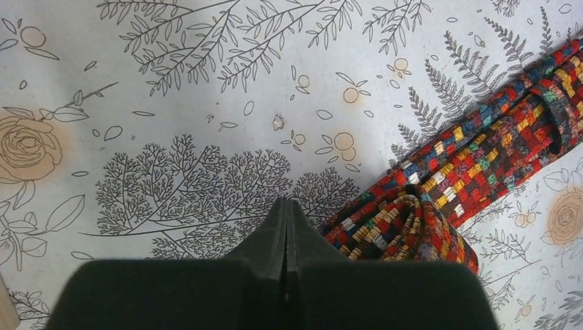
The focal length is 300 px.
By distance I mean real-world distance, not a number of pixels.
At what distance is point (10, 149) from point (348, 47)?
15.4 cm

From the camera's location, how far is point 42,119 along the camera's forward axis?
0.118 metres

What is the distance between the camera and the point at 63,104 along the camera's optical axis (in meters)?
0.119

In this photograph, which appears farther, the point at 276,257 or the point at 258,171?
the point at 258,171

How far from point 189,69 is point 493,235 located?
0.216 meters

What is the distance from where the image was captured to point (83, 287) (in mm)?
32

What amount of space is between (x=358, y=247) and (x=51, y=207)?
0.455 feet

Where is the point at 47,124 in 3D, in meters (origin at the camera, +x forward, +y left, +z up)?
(0.118, 0.099, 0.018)

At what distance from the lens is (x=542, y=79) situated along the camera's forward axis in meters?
0.182

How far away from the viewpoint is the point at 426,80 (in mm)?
165

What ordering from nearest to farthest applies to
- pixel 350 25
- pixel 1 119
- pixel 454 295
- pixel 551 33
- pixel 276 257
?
pixel 454 295 < pixel 276 257 < pixel 1 119 < pixel 350 25 < pixel 551 33

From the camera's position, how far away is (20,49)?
11.2 centimetres

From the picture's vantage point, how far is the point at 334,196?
161 millimetres

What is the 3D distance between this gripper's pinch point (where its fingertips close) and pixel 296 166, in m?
0.020

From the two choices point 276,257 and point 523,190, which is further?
point 523,190

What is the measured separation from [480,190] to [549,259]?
10.8cm

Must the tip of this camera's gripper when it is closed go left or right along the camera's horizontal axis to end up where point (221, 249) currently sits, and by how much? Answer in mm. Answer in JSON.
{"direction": "left", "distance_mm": 34}

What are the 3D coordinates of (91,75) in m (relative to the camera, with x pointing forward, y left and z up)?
(0.120, 0.083, 0.038)

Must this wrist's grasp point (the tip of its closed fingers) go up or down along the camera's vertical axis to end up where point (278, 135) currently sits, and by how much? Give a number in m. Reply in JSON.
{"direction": "up", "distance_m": 0.035}

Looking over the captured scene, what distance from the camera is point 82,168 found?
4.91 inches

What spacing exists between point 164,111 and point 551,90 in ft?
0.715

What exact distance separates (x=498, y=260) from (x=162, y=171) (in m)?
0.226

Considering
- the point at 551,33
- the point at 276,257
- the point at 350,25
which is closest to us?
the point at 276,257

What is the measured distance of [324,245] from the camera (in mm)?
88

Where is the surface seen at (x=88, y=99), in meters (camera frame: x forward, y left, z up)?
(0.121, 0.085, 0.028)

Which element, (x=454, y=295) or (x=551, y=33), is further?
(x=551, y=33)

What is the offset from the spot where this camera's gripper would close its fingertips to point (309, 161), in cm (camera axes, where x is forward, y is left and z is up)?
(0.4, -1.0, 2.2)
